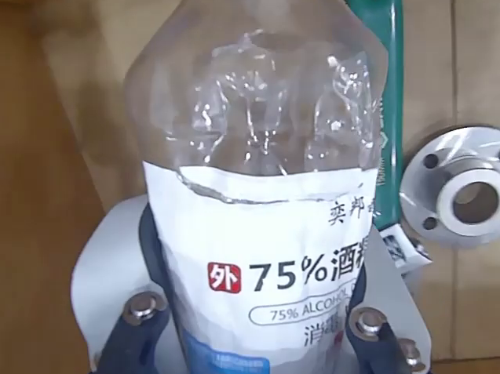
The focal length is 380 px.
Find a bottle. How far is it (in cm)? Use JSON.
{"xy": [253, 100], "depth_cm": 7.2}
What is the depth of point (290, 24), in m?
0.073
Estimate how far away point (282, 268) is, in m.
0.084
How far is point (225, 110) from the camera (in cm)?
7.4
